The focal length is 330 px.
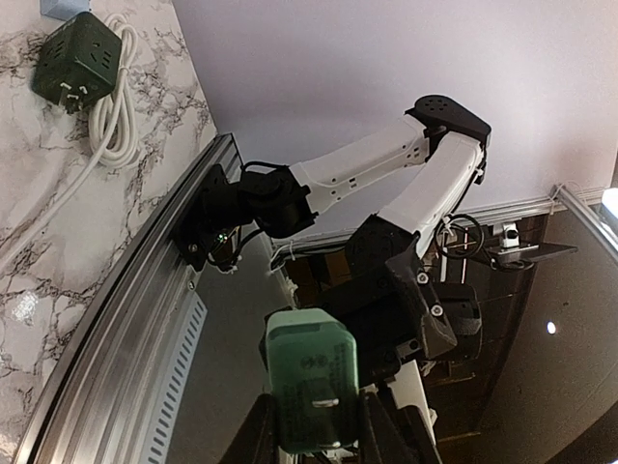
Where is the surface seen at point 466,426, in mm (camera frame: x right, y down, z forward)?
(2594, 3212, 4540)

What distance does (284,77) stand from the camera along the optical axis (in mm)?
539

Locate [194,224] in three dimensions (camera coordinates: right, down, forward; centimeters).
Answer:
(-15.7, -1.8, 40.5)

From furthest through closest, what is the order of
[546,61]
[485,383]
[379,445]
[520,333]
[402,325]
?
[485,383] → [520,333] → [546,61] → [402,325] → [379,445]

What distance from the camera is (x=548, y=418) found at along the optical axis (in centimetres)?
256.2

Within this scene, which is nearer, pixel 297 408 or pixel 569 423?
pixel 297 408

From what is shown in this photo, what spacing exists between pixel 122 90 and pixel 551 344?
149.07 inches

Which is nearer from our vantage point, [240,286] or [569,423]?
[240,286]

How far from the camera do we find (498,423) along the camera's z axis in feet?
12.177

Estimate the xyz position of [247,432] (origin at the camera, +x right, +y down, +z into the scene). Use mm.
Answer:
(-17, 49, 71)

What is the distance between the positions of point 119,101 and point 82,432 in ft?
0.895

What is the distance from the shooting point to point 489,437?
3972mm

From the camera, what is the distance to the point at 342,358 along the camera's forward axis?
9.0 centimetres

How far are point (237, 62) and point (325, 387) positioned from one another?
1.899 feet

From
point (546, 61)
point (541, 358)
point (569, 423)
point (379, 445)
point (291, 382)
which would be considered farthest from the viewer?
point (541, 358)

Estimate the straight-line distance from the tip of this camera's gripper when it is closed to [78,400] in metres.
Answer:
0.212

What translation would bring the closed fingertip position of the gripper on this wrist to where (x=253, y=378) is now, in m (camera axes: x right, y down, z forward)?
(-0.105, 0.181, 0.416)

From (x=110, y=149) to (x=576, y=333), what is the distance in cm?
341.3

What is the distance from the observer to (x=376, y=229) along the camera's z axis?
0.317 m

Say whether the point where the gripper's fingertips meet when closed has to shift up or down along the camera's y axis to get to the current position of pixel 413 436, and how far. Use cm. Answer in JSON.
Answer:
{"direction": "down", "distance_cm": 6.7}

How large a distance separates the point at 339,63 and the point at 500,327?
157.03 inches

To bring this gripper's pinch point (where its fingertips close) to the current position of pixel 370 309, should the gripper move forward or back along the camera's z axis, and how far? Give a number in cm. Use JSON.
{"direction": "forward", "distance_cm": 11.9}

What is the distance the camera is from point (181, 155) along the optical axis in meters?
0.415

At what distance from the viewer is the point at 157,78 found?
36.7 centimetres

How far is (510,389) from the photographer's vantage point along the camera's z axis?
11.528 feet

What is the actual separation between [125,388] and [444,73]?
2.182ft

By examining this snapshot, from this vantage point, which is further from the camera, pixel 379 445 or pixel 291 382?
pixel 291 382
